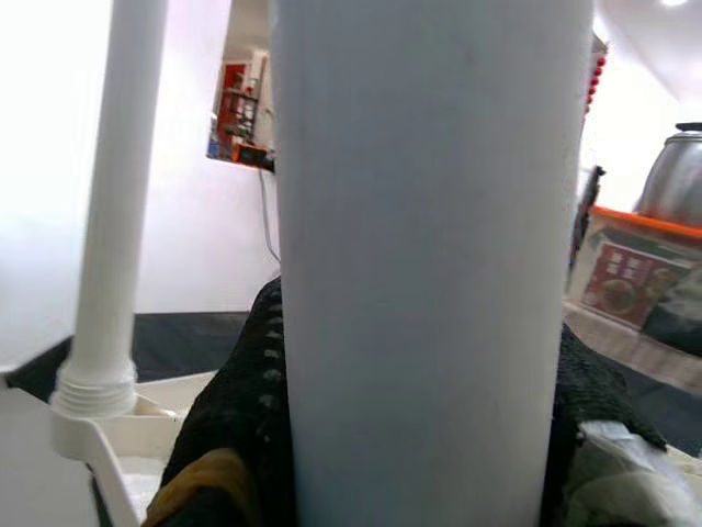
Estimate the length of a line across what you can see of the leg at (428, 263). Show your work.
Real span ≈ 3.7 cm
Endpoints: (282, 263), (565, 263)
Apparent span = 565 - 282 = 283 px
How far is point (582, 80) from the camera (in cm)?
5.5
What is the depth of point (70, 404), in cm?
36.8
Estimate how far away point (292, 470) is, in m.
0.061
